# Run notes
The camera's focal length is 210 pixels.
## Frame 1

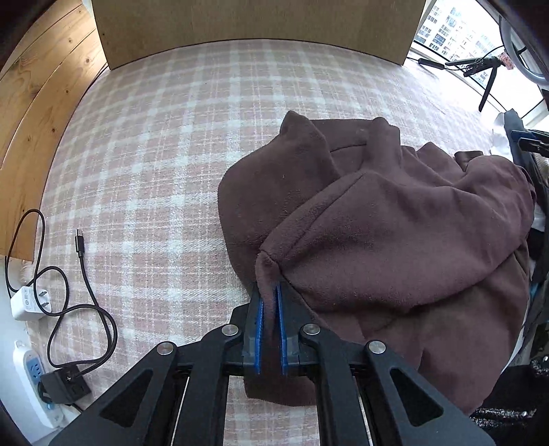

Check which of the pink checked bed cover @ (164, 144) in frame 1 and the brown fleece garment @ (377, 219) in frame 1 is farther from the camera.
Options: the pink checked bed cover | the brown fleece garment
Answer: the pink checked bed cover
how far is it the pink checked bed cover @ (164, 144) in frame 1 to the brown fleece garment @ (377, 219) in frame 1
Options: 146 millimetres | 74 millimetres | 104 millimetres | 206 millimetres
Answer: 206 millimetres
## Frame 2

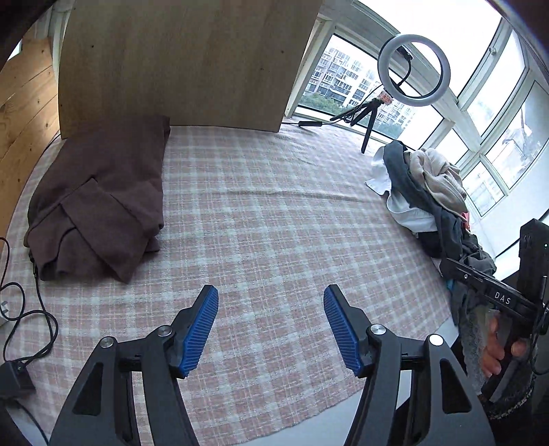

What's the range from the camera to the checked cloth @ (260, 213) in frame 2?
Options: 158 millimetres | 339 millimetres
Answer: 339 millimetres
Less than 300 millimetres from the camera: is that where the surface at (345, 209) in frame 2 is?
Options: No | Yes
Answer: No
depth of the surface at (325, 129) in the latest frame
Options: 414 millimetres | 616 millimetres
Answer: 616 millimetres
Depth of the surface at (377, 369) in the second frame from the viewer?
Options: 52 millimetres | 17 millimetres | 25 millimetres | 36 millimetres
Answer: 52 millimetres
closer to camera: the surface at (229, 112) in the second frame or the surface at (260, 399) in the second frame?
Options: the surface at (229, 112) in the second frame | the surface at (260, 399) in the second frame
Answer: the surface at (260, 399) in the second frame
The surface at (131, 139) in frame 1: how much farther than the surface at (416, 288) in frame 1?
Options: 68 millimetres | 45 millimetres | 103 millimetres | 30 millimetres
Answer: 68 millimetres
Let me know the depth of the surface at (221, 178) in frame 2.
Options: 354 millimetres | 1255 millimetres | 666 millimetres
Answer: 354 millimetres
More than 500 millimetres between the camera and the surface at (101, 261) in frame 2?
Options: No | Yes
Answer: No
